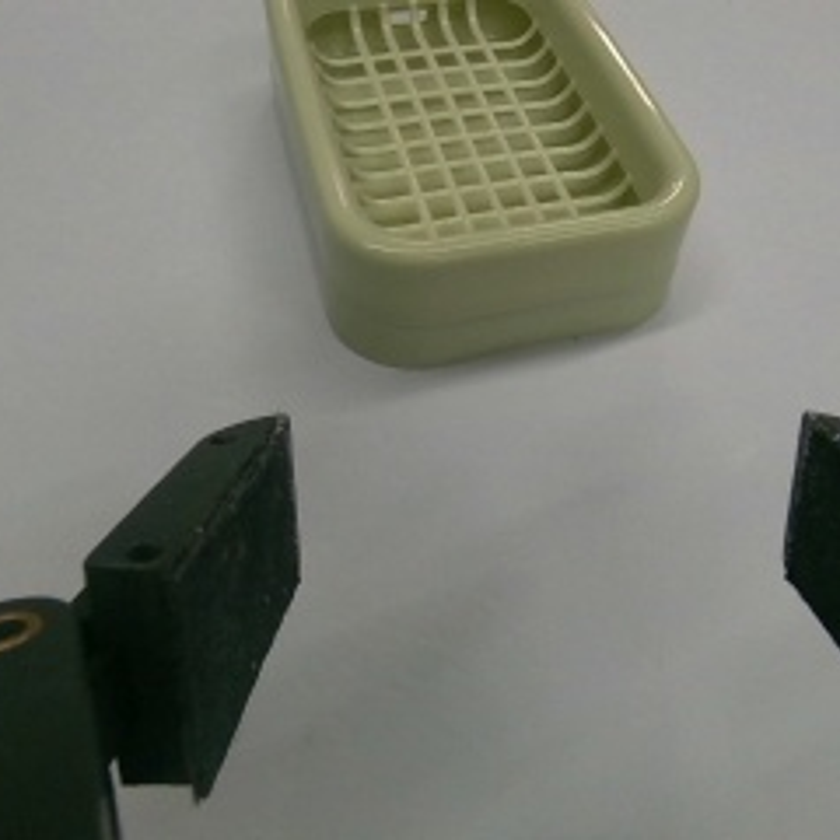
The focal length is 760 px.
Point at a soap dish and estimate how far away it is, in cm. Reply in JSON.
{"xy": [495, 162], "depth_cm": 19.1}
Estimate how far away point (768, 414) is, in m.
0.174
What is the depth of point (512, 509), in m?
0.157
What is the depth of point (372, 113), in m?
0.200
